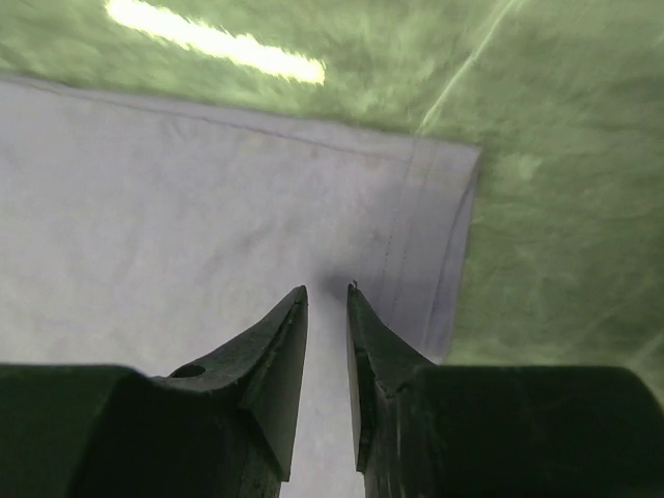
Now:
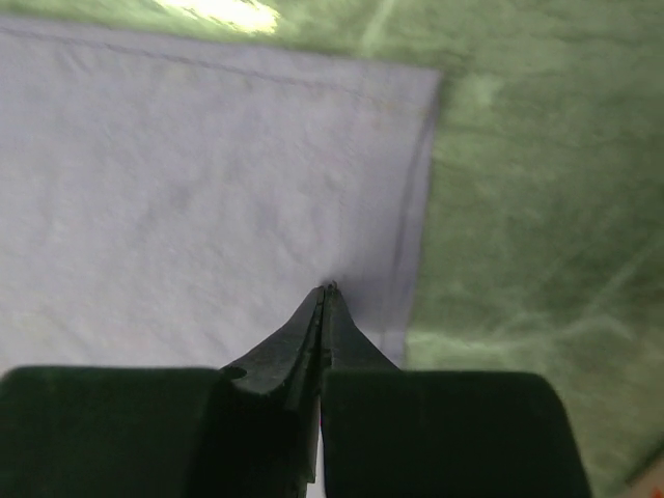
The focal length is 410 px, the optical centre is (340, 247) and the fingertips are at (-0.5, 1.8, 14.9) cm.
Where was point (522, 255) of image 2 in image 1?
[557, 314]
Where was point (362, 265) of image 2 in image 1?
[402, 311]
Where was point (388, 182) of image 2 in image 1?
[431, 239]
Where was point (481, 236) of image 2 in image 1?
[519, 294]
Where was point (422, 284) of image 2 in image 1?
[460, 334]
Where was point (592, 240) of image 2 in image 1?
[625, 305]
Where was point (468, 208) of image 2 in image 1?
[507, 268]
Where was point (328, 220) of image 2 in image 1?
[373, 269]
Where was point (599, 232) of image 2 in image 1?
[631, 298]
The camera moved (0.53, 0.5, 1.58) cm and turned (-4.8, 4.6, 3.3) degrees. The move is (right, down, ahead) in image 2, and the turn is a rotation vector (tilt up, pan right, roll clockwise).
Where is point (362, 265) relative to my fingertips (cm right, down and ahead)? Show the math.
In image 1: (402, 311)
Lens distortion: small
Without the rotation = (402, 311) rotated by (4.8, -4.6, -3.3) degrees = (371, 273)
Parallax in x = 371 − 362 = 9 px, too small to triangulate
Depth ≈ 14.6 cm
Right of the camera = (x − centre x) × depth ÷ focal length = (362 − 340) × 14.6 ÷ 410 = 0.8 cm
Down from the camera = (y − centre y) × depth ÷ focal length = (265 − 247) × 14.6 ÷ 410 = 0.6 cm
From the fingertips = (right, down, depth) − fingertips = (0.8, 0.6, 14.6) − (-0.5, 1.8, 14.9) = (1.3, -1.2, -0.3) cm
Between the fingers? maybe
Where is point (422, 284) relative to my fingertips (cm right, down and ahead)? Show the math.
In image 1: (460, 334)
Lens distortion: small
Without the rotation = (460, 334) rotated by (4.8, -4.6, -3.3) degrees = (427, 291)
Parallax in y = 291 − 284 = 7 px, too small to triangulate
Depth ≈ 14.8 cm
Right of the camera = (x − centre x) × depth ÷ focal length = (422 − 340) × 14.8 ÷ 410 = 3.0 cm
Down from the camera = (y − centre y) × depth ÷ focal length = (284 − 247) × 14.8 ÷ 410 = 1.3 cm
From the fingertips = (right, down, depth) − fingertips = (3.0, 1.3, 14.8) − (-0.5, 1.8, 14.9) = (3.5, -0.5, -0.1) cm
Between the fingers? maybe
